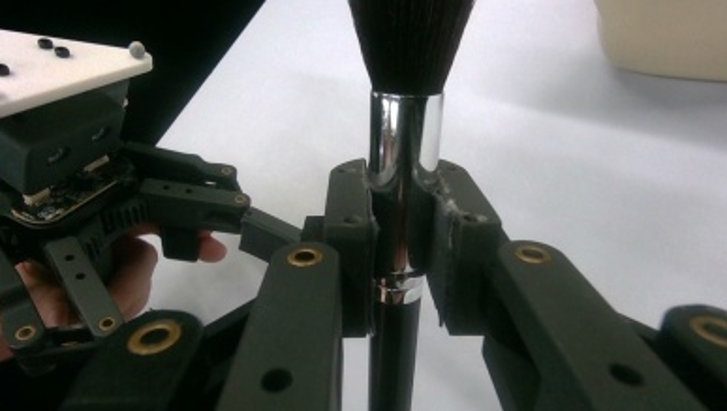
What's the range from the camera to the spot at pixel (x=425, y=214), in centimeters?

9.3 cm.

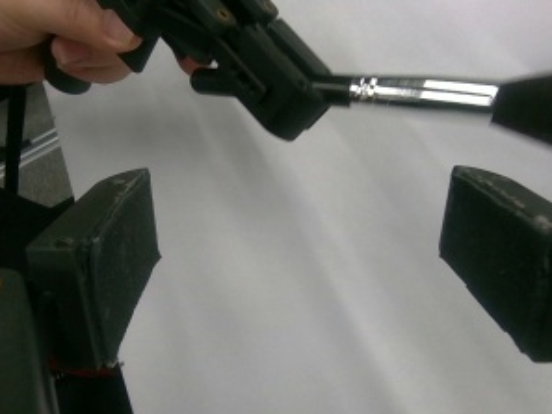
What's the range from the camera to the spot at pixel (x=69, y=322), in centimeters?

7.2 cm.

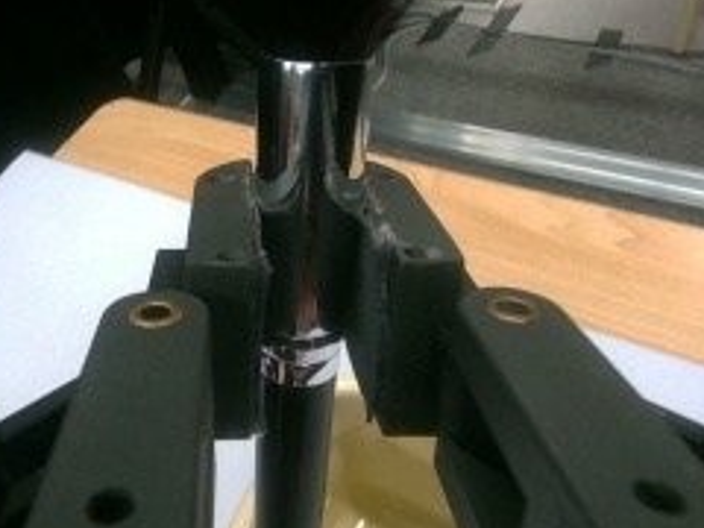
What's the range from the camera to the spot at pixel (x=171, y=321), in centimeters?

7.0 cm.

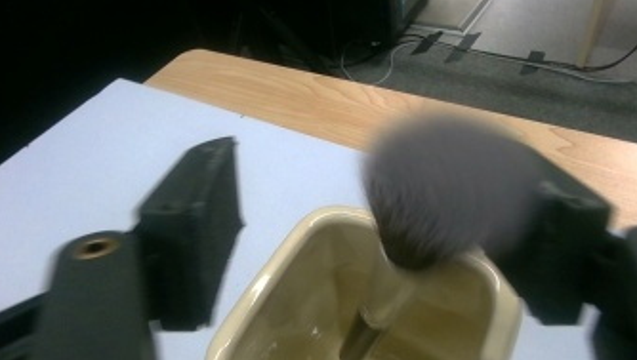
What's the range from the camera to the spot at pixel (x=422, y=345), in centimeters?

20.7 cm.

